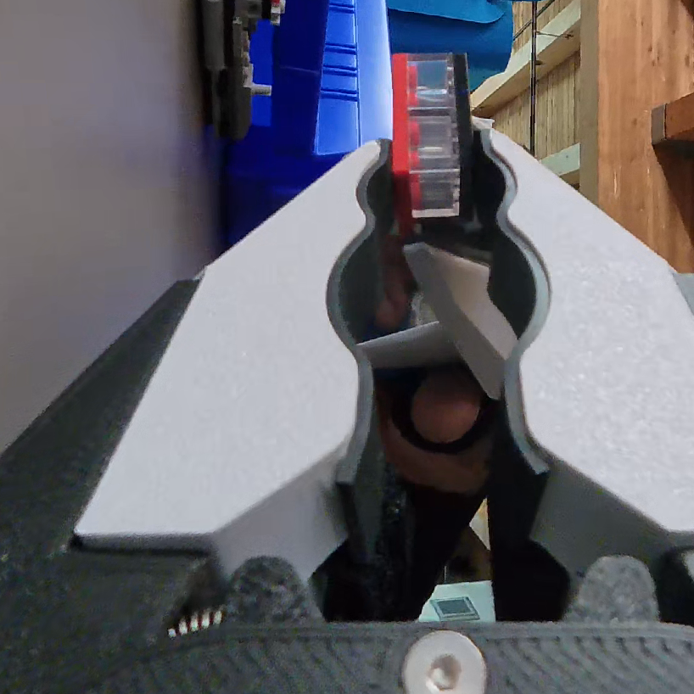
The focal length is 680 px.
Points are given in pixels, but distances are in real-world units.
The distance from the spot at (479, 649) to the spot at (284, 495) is 1 in.
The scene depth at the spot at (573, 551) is 3 in.
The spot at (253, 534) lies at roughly 3 in from the camera.
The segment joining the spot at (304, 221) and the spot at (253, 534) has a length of 2 in.
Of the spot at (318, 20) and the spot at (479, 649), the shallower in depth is the spot at (479, 649).
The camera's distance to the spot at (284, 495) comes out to 3 in.
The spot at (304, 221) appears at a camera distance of 4 in.
